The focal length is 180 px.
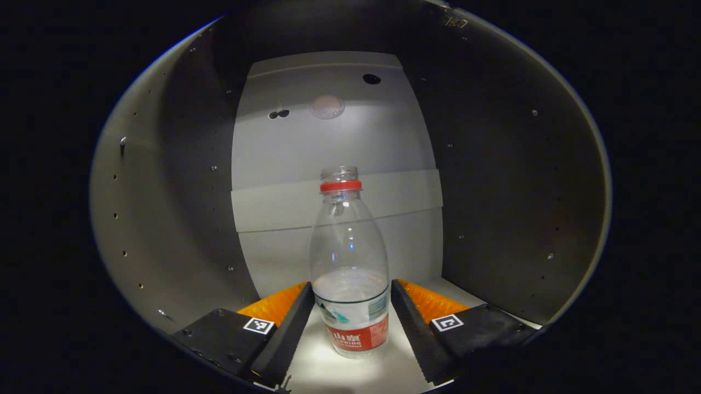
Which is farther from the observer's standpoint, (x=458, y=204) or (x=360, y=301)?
(x=458, y=204)

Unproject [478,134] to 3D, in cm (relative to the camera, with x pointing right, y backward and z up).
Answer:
(16.6, -16.5, 9.4)

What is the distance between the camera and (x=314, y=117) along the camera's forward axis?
0.266 metres

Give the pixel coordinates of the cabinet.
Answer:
(165, 219)

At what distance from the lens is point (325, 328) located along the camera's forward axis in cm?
19.4

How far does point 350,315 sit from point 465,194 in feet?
0.758

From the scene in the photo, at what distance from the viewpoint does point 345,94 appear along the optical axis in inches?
10.81

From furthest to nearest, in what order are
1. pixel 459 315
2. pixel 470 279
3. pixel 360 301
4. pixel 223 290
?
pixel 470 279, pixel 223 290, pixel 360 301, pixel 459 315

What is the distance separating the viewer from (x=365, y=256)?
117 millimetres

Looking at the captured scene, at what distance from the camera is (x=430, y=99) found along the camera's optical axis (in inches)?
9.59

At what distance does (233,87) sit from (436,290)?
582 millimetres

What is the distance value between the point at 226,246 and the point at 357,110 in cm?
33.1

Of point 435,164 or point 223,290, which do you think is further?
point 435,164

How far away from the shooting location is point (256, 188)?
245 mm

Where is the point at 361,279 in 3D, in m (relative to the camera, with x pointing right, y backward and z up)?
(0.009, -0.112, -0.064)

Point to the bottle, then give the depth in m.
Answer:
[350,262], 0.114 m

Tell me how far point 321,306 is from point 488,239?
21.8cm

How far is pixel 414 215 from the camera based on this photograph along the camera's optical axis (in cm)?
27.7

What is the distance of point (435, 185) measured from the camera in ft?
0.916
